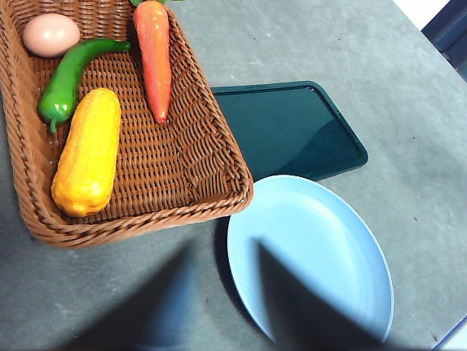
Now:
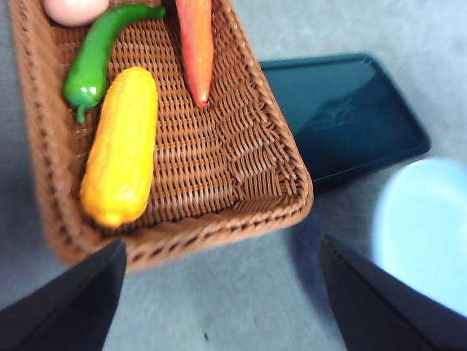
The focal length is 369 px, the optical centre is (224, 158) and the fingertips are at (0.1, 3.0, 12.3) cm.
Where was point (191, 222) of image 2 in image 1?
[148, 214]
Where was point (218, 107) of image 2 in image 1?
[175, 123]
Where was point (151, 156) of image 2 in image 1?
[114, 159]
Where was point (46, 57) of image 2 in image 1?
[24, 79]
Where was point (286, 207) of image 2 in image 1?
[229, 199]
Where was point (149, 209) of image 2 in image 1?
[113, 206]
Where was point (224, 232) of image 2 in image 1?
[174, 216]
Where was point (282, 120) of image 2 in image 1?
[228, 130]
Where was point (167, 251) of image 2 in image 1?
[124, 229]
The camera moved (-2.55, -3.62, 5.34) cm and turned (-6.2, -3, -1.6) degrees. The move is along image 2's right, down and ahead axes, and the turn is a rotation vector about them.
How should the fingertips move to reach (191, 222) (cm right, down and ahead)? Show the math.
In image 1: (148, 214)
Lens distortion: small
Corrected for the turn = (148, 214) rotated by (6.2, 3, 1.6) degrees = (168, 171)
Shift in y = 171 - 222 = -51 px
Pixels from centre = 171 - 158 = 13 px
Depth = (focal length * move down - pixels from centre * move ahead) / shift = (369 * (-3.62) - 13 * 5.34) / (-51) = (-1335.78 - 69.42) / (-51) = -1405.2 / (-51) = 27.6 cm
Right of the camera = (x - centre x) * depth / focal length = (191 - 224) * 27.6 / 369 = -2.5 cm
Down from the camera = (y - centre y) * depth / focal length = (222 - 158) * 27.6 / 369 = 4.8 cm
From the fingertips = (right, down, depth) - fingertips = (-2.5, 4.8, 27.6) - (0.1, 3.0, 12.3) = (-2.6, 1.8, 15.3) cm
Between the fingers? no
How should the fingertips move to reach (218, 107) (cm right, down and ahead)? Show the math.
In image 1: (175, 123)
Lens distortion: small
Corrected for the turn = (175, 123) rotated by (6.2, 3, 1.6) degrees = (195, 81)
Shift in y = 81 - 107 = -26 px
Pixels from centre = 81 - 158 = -77 px
Depth = (focal length * move down - pixels from centre * move ahead) / shift = (369 * (-3.62) - (-77) * 5.34) / (-26) = (-1335.78 - (-411.18)) / (-26) = -924.6 / (-26) = 35.6 cm
Right of the camera = (x - centre x) * depth / focal length = (218 - 224) * 35.6 / 369 = -0.6 cm
Down from the camera = (y - centre y) * depth / focal length = (107 - 158) * 35.6 / 369 = -4.9 cm
From the fingertips = (right, down, depth) - fingertips = (-0.6, -4.9, 35.6) - (0.1, 3.0, 12.3) = (-0.7, -7.9, 23.3) cm
Between the fingers? no
